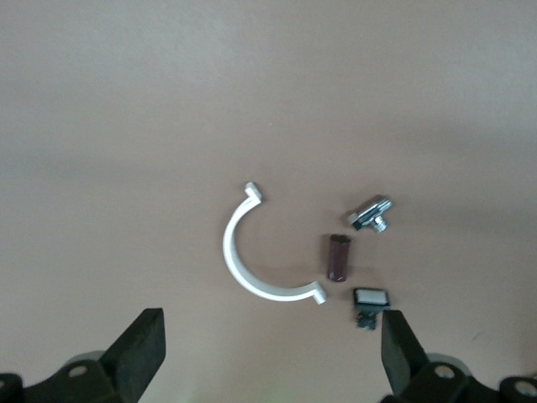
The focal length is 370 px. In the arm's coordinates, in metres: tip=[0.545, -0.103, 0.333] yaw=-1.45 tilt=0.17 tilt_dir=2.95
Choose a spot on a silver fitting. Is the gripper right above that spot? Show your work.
Silver fitting: pixel (367, 215)
Where the gripper would land: (302, 173)
Offset right in the picture ≈ 0.088 m
Offset up in the picture ≈ -0.056 m
Picture right, in the arm's axes = (cos(yaw), sin(yaw)) = (cos(-1.45), sin(-1.45)) = (0.121, -0.993)
Picture up, in the arm's axes = (-sin(yaw), cos(yaw)) = (0.993, 0.121)
Move = offset right × picture right + offset up × picture up = 0.088 × (0.121, -0.993) + (-0.056) × (0.993, 0.121) = (-0.045, -0.094) m
New position = tip + move = (0.545, -0.103) + (-0.045, -0.094) = (0.500, -0.197) m
Distance to move = √((-0.045)² + (-0.094)²) = 0.104 m
Lined up (within 0.02 m)? 0.104 ≥ 0.02, so no
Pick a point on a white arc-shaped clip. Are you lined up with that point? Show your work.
White arc-shaped clip: pixel (277, 293)
Where the gripper would land: (302, 173)
Offset right in the picture ≈ -0.038 m
Offset up in the picture ≈ -0.177 m
Picture right, in the arm's axes = (cos(yaw), sin(yaw)) = (cos(-1.45), sin(-1.45)) = (0.121, -0.993)
Picture up, in the arm's axes = (-sin(yaw), cos(yaw)) = (0.993, 0.121)
Move = offset right × picture right + offset up × picture up = -0.038 × (0.121, -0.993) + (-0.177) × (0.993, 0.121) = (-0.180, 0.016) m
New position = tip + move = (0.545, -0.103) + (-0.180, 0.016) = (0.365, -0.087) m
Distance to move = √((-0.180)² + 0.016²) = 0.181 m
Lined up (within 0.02 m)? 0.181 ≥ 0.02, so no
